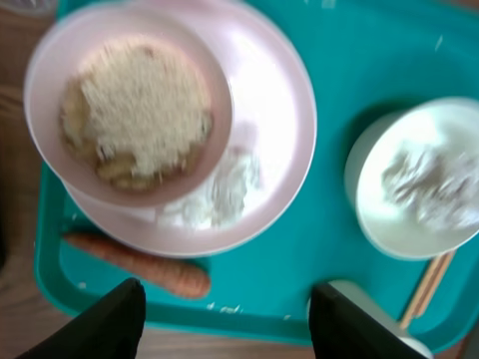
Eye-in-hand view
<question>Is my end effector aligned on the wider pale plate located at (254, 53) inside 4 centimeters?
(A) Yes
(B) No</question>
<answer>(B) No</answer>
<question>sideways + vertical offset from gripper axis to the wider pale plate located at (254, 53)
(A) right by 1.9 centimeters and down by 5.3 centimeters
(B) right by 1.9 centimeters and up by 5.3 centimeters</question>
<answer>(B) right by 1.9 centimeters and up by 5.3 centimeters</answer>
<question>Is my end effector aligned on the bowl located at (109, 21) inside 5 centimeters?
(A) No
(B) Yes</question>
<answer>(A) No</answer>
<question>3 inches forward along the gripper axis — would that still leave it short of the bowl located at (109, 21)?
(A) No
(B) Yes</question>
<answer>(B) Yes</answer>
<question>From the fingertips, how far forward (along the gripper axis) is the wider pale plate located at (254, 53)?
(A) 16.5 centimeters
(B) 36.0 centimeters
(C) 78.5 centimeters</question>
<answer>(A) 16.5 centimeters</answer>
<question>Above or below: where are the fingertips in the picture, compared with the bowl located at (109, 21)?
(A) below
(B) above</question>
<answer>(A) below</answer>
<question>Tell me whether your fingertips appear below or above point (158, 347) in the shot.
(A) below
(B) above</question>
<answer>(B) above</answer>
